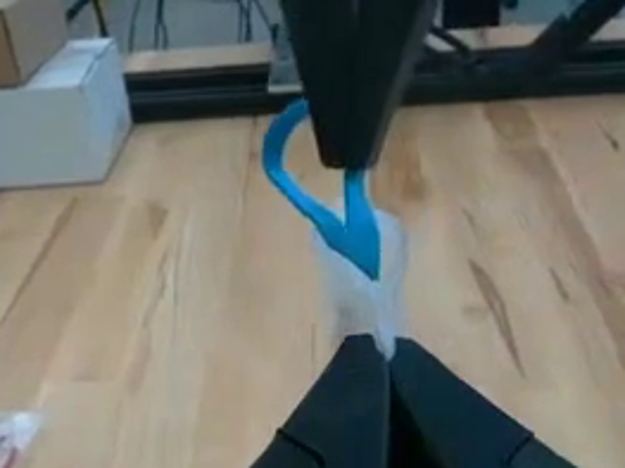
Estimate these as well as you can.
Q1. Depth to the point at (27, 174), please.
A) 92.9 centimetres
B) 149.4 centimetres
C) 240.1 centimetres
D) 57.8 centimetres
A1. D

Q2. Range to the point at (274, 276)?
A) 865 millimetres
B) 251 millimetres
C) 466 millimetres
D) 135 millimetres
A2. C

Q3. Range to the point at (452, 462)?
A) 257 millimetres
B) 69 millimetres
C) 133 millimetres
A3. B

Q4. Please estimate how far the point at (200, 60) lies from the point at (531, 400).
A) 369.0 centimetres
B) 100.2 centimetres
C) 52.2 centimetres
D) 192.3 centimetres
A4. C

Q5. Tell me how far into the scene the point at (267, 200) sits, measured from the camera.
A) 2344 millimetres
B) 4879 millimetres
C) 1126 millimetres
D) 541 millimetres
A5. D

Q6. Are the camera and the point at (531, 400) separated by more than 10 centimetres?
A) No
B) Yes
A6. B

